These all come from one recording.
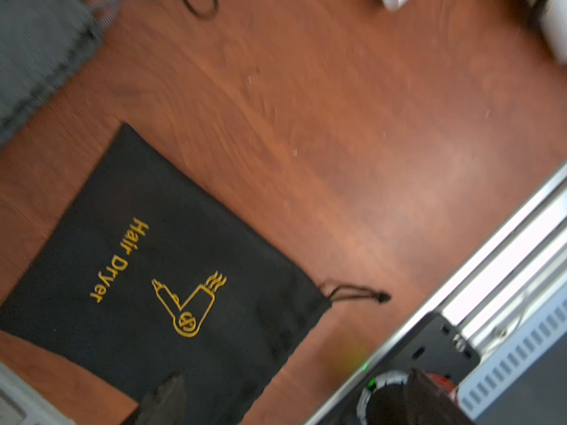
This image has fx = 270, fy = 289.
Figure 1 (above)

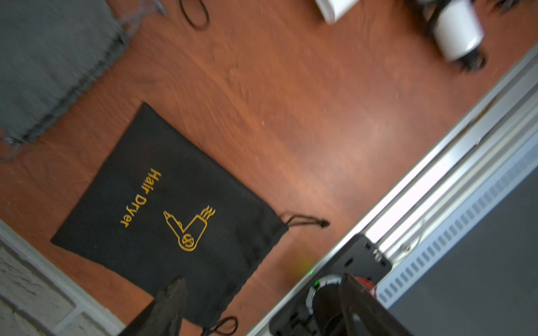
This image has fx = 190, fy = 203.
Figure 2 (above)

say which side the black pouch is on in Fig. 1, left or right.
Left.
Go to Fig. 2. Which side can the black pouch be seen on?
Left.
